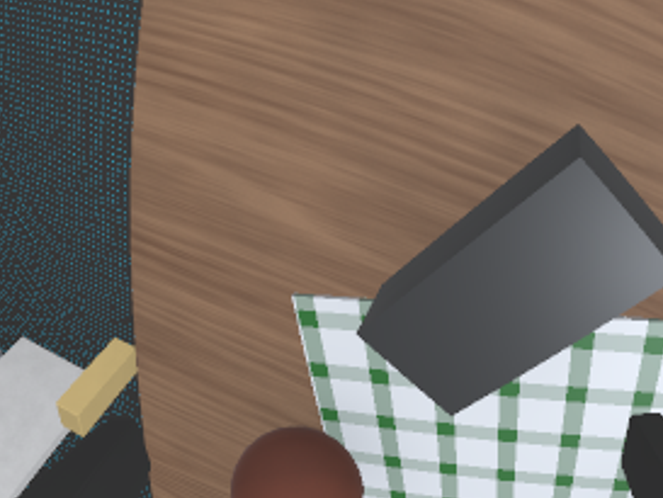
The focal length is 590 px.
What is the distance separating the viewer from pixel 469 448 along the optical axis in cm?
22.6

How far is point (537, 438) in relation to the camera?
0.211 meters

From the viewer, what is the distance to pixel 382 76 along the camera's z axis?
16.8 centimetres

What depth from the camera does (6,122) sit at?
1481 mm

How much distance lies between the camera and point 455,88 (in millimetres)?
162

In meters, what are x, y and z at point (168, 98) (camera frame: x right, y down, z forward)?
(-0.058, -0.053, 0.198)

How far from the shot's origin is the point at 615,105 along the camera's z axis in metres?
0.146

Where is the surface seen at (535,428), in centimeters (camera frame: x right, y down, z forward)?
(7.8, 6.9, 20.9)

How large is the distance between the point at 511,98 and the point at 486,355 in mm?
75

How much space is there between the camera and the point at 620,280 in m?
0.139

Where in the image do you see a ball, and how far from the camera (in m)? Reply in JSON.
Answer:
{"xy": [297, 491], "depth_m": 0.208}

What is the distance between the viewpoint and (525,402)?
0.671 ft

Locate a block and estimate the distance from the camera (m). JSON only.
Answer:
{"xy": [520, 275], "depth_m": 0.149}
